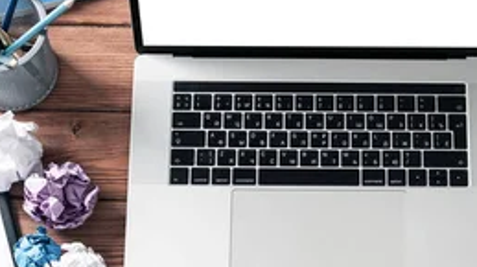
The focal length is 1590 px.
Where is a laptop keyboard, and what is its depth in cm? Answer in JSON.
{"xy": [317, 133], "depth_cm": 146.1}
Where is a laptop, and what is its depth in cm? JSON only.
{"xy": [321, 78], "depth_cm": 146.7}
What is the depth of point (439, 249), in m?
1.436
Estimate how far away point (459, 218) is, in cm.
144.4
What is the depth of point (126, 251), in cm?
143.6
